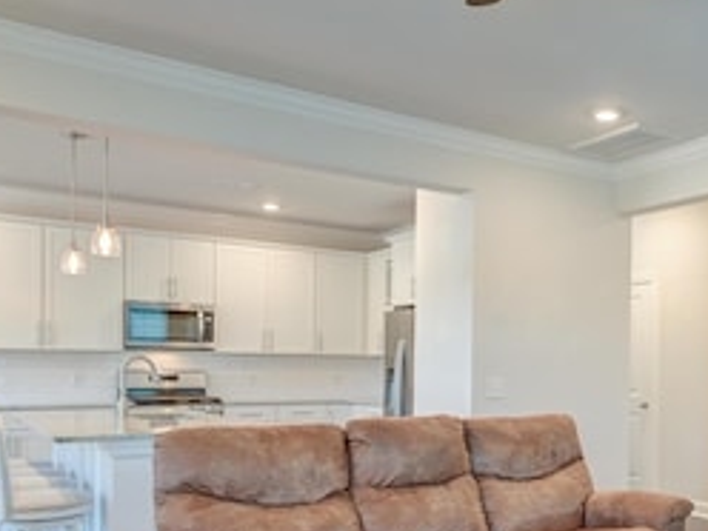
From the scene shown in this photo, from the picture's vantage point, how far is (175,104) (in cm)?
421

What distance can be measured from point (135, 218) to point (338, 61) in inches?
162

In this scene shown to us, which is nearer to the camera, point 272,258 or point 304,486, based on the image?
point 304,486

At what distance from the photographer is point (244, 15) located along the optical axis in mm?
3561

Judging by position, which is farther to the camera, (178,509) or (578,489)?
(578,489)

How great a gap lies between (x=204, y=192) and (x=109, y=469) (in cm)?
314

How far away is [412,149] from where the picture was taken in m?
4.77

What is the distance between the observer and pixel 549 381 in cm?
503

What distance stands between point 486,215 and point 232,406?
12.4ft

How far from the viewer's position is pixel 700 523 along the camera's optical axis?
5.47 m

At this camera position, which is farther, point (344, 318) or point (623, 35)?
point (344, 318)

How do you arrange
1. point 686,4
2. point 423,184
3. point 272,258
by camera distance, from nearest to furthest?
point 686,4 → point 423,184 → point 272,258

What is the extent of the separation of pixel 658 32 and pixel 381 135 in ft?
5.87

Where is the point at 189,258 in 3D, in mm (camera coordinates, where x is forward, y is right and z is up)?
(7662, -1326, 15)

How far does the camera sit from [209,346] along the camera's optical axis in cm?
761

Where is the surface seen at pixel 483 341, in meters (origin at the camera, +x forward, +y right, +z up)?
(4.86, 0.81, -0.47)

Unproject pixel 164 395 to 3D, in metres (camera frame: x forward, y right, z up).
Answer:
(7.57, -1.56, -1.18)

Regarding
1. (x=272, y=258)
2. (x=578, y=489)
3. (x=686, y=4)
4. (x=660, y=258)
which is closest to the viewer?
(x=686, y=4)

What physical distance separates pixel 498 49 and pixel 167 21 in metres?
1.35

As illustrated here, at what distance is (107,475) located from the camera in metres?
4.03

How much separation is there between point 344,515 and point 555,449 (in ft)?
3.65

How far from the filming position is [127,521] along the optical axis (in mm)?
4023

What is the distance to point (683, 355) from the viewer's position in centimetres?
607
